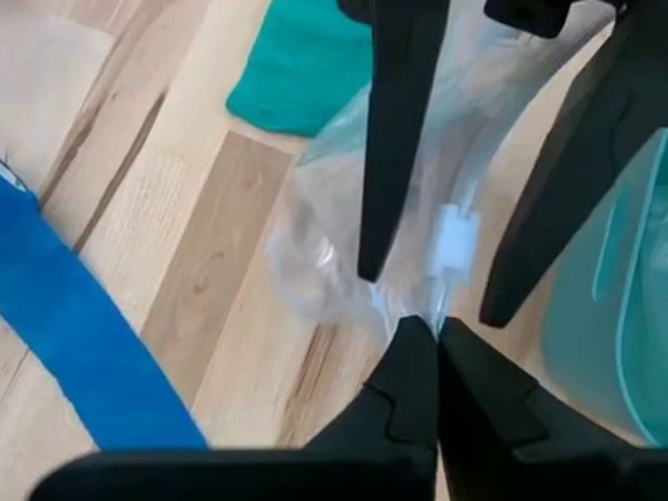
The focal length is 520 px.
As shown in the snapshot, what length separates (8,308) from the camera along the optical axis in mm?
310

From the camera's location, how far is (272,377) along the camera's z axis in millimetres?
316

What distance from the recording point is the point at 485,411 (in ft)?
0.212

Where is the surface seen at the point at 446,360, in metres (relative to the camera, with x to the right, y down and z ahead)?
(0.018, 0.018, 0.082)

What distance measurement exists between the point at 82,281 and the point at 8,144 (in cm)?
9.7

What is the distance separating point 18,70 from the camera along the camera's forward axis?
340 mm

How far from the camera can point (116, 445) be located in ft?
1.006

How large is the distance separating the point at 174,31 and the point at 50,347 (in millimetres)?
210

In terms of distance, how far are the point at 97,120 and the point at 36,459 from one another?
202 mm

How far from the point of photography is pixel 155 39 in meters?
0.348

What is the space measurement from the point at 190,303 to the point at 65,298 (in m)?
0.070

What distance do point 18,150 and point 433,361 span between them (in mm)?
334

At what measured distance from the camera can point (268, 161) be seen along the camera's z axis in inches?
13.29

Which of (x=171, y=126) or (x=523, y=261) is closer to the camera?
(x=523, y=261)

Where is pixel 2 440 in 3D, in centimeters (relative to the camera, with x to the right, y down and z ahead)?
(-18.4, 10.7, 30.5)

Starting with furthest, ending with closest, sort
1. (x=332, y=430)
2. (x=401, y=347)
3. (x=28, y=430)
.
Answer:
(x=28, y=430) > (x=401, y=347) > (x=332, y=430)

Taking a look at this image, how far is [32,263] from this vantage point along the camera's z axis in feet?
1.017

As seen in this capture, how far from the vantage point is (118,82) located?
0.341 m

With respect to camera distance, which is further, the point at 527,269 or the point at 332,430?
the point at 527,269

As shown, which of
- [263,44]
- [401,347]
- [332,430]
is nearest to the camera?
[332,430]

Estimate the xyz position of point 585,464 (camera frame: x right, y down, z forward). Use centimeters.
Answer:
(2.0, 1.7, 4.0)
